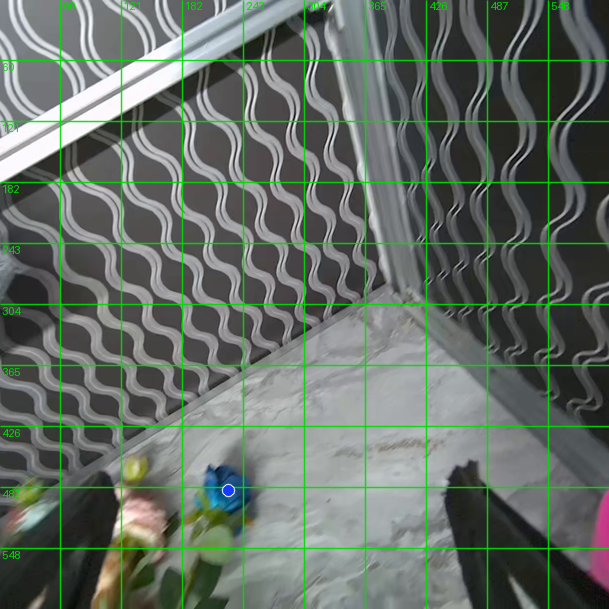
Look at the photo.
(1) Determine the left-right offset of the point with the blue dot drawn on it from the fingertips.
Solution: Best guess: 5.4cm left.
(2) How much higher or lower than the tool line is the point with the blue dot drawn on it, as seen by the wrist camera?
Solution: Offset is 26.3cm down.
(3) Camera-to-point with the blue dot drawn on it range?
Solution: I'd say 37.7cm.
